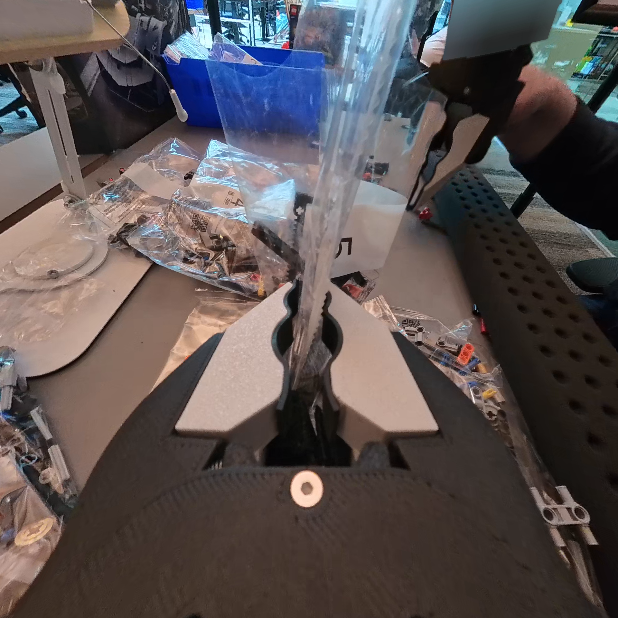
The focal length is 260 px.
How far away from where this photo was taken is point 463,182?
0.387m

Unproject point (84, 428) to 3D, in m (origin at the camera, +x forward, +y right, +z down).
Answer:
(0.166, -0.144, 0.077)

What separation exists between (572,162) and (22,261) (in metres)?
0.615

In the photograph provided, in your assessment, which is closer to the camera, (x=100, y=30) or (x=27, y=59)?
(x=27, y=59)

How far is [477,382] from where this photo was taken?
0.649 feet

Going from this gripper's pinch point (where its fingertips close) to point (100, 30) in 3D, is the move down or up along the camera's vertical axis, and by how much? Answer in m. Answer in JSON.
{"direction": "up", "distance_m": 0.203}

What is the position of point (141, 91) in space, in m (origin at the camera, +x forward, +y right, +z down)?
(0.454, -0.294, -0.381)

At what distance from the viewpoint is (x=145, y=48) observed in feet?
1.471

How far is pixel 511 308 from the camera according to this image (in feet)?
0.750

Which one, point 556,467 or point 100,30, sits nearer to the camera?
point 556,467

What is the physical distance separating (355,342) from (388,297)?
0.181 meters

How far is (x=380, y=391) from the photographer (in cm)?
7.2

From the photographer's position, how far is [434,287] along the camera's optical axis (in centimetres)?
27.2

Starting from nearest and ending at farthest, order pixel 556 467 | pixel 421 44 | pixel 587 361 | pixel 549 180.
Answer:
pixel 556 467 < pixel 587 361 < pixel 549 180 < pixel 421 44

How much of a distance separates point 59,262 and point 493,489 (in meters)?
0.337

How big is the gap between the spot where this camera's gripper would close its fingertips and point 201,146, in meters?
0.456

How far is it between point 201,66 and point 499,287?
0.574 metres

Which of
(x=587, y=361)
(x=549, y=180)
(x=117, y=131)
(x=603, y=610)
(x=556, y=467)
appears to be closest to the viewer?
(x=603, y=610)

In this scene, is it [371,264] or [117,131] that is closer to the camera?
[371,264]

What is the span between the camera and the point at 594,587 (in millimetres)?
125

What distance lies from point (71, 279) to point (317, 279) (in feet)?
0.844

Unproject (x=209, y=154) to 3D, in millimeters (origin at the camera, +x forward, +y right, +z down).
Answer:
(332, -128, -198)

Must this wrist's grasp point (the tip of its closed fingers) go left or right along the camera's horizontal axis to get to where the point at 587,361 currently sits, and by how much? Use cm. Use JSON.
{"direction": "right", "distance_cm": 21.5}

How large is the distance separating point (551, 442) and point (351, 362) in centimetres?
17.6

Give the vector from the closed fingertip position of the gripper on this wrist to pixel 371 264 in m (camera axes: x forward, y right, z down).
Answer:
(0.014, 0.040, -0.013)

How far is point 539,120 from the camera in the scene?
304mm

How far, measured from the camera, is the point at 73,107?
0.366m
